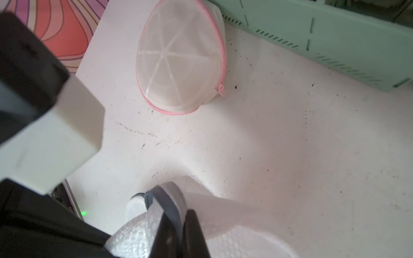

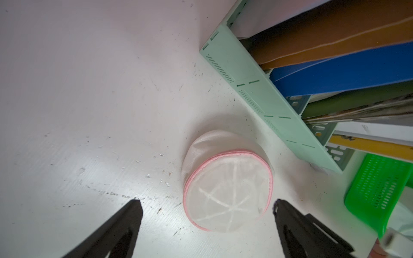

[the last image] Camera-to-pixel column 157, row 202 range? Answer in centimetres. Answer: 24.9 centimetres.
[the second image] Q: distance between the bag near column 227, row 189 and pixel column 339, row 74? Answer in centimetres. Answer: 18.8 centimetres.
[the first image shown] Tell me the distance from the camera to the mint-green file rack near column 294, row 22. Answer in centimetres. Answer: 18.6 centimetres.
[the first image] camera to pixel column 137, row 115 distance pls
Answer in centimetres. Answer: 34.0 centimetres.
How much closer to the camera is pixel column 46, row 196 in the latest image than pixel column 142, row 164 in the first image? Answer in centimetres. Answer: 12.8 centimetres.
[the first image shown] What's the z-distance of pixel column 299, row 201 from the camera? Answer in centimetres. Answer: 22.5 centimetres.
